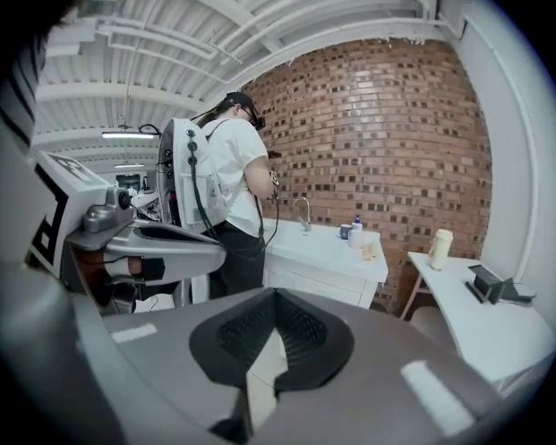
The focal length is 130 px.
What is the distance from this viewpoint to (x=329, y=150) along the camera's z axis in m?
0.856

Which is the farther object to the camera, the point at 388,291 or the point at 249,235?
the point at 388,291

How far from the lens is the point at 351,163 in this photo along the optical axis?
2.582 ft

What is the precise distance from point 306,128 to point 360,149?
439 mm

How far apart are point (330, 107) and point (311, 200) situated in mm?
710

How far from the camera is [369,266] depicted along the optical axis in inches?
16.50

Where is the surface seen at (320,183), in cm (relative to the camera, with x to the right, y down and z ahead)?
(30.8, -28.9, 94.5)

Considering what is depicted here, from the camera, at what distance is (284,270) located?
2.302 feet

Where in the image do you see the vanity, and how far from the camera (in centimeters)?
[327,260], 52.2 centimeters

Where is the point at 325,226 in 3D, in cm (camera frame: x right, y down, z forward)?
(35.0, 3.3, 96.5)

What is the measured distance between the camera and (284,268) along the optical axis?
69.8 centimetres

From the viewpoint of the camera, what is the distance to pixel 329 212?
3.086ft

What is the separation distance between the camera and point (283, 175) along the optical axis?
1.122 meters

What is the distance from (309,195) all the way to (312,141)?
16.24 inches

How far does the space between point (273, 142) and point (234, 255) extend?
1.072 m

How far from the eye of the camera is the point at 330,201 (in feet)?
3.024

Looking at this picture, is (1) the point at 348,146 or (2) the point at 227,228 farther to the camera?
(1) the point at 348,146
